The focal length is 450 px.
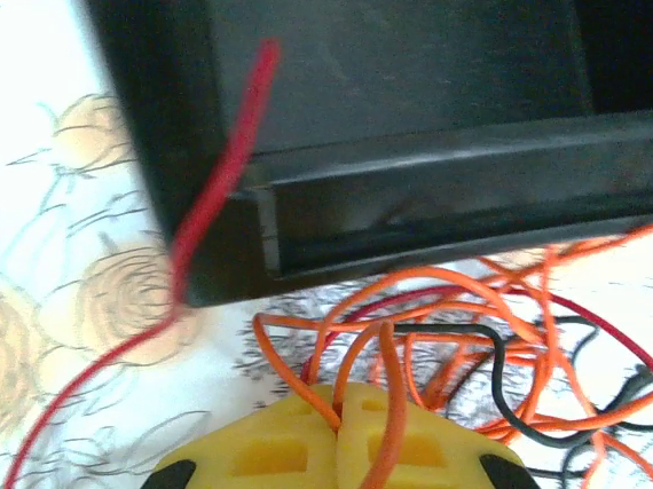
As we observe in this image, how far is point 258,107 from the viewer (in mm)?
106

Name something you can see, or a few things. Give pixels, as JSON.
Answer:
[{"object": "orange cable", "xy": [395, 399]}, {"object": "loose red strand", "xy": [226, 159]}]

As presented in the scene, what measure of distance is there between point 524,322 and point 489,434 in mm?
29

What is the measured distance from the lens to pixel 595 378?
0.119 meters

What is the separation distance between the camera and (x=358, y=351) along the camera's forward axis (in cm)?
9.0

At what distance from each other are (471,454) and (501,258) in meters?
0.062

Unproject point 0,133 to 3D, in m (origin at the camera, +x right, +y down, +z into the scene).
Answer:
(-0.071, -0.024, 0.096)

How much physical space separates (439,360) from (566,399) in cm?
3.8

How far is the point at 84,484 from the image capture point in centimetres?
9.4

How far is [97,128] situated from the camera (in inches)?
3.94

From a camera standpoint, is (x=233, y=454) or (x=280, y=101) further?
(x=280, y=101)

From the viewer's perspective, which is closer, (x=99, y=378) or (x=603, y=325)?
(x=99, y=378)

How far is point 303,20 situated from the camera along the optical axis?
4.31 inches

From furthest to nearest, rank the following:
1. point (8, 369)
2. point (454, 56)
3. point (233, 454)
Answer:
point (454, 56) → point (8, 369) → point (233, 454)

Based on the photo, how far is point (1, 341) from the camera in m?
0.093

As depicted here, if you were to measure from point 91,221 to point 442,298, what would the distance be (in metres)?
0.084

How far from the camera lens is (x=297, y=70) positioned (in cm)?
10.8

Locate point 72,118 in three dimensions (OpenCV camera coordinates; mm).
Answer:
(-57, -28, 99)
